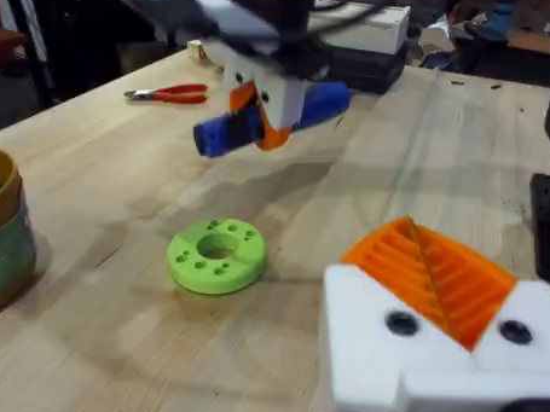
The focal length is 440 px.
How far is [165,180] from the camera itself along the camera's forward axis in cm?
53.8

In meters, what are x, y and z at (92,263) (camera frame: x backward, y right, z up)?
(-0.417, -0.168, -0.054)

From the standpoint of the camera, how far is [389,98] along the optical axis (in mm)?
766

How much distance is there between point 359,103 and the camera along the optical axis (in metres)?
0.75

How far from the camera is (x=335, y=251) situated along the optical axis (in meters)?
0.43

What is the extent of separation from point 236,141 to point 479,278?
33.1 cm

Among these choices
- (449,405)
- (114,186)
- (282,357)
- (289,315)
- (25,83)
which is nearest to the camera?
(449,405)

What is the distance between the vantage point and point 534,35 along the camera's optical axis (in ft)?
5.11

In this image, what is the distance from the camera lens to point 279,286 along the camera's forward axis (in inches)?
15.44

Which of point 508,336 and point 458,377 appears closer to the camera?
point 458,377

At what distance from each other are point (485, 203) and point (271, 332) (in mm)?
310

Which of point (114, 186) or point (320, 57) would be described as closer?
point (320, 57)

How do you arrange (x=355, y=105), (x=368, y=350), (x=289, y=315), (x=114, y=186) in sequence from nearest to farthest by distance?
(x=368, y=350)
(x=289, y=315)
(x=114, y=186)
(x=355, y=105)

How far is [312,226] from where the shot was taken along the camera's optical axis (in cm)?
46.4

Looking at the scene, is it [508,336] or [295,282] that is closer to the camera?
[508,336]

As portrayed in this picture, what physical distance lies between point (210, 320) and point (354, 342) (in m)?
0.27

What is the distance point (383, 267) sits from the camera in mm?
142

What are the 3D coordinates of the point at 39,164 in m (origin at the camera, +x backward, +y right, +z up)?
(-0.567, -0.291, 0.051)

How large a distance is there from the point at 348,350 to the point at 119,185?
1.559ft

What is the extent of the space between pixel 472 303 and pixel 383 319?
0.04m

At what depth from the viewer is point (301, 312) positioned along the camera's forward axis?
36.7cm

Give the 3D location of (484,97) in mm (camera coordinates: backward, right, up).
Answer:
(-778, 379, 197)

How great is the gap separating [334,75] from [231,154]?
31.3 centimetres
